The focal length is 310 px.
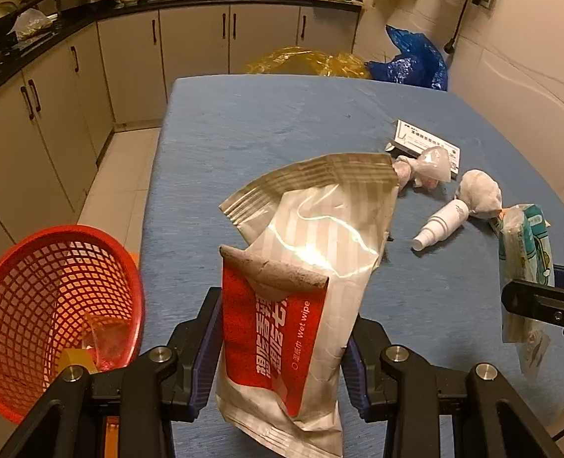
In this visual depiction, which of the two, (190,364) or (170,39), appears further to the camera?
(170,39)

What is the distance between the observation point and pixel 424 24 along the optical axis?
87.1cm

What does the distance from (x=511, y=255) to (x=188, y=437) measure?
0.226 m

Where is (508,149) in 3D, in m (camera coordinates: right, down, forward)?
(0.485, -0.164, 0.506)

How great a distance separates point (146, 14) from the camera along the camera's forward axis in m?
1.154

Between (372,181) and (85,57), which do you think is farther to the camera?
(85,57)

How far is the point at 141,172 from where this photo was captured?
1421 millimetres

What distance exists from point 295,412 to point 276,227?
0.070 m

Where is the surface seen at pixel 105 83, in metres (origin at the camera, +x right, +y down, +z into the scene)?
(-1.007, -0.818, 1.378)

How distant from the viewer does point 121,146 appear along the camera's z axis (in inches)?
60.83

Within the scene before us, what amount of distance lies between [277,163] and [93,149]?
1394 mm

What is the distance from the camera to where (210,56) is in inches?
56.09

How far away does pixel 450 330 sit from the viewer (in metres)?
0.237

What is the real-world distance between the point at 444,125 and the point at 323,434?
59.0 cm

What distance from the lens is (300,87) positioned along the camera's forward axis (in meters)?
0.540

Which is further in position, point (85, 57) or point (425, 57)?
point (85, 57)

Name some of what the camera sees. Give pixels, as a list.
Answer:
- red mesh basket (52, 313)

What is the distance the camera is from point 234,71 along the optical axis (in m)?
1.524
